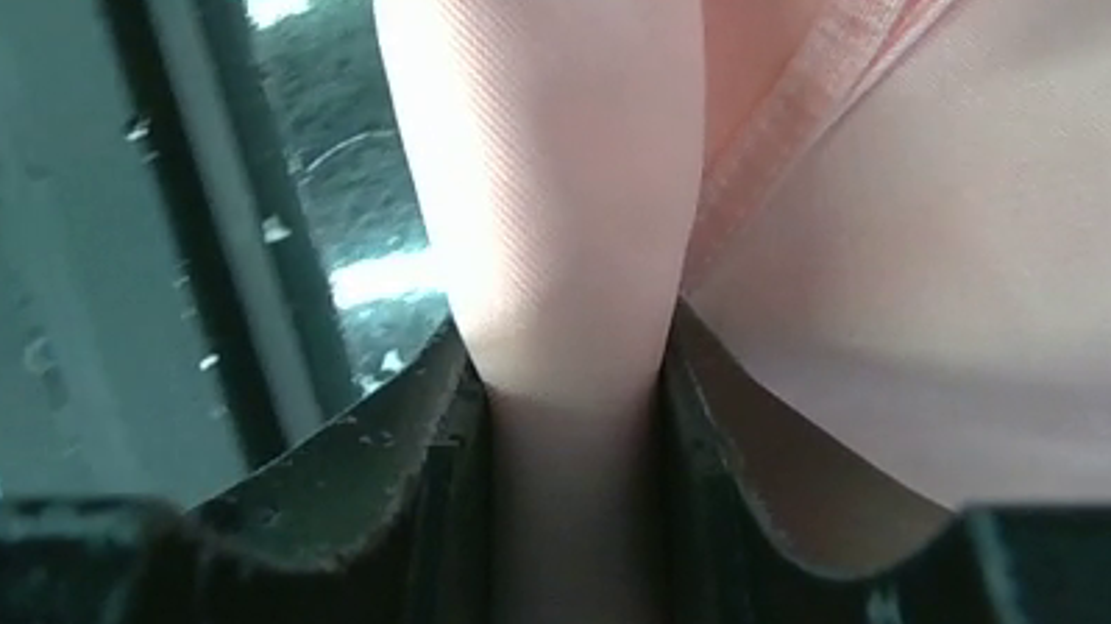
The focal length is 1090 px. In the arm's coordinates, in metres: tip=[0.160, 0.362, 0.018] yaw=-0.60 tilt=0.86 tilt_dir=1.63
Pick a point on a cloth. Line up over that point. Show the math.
Cloth: pixel (1001, 40)
Going straight down, the gripper lands at: (618, 294)
Error right in the image: about 0.051 m
Error up in the image: about 0.039 m
Image right, in the arm's axes = (cos(yaw), sin(yaw)) = (cos(-0.60), sin(-0.60)) = (0.825, -0.565)
Image up, in the arm's axes = (-sin(yaw), cos(yaw)) = (0.565, 0.825)
Move = error right * image right + error up * image up = 0.051 * (0.825, -0.565) + 0.039 * (0.565, 0.825) = (0.064, 0.003) m
Target = tip + move = (0.160, 0.362) + (0.064, 0.003) = (0.224, 0.365) m
Length of the move = sqrt(0.064^2 + 0.003^2) = 0.064 m
Lined up before moving (within 0.02 m)? 0.064 >= 0.02, so no
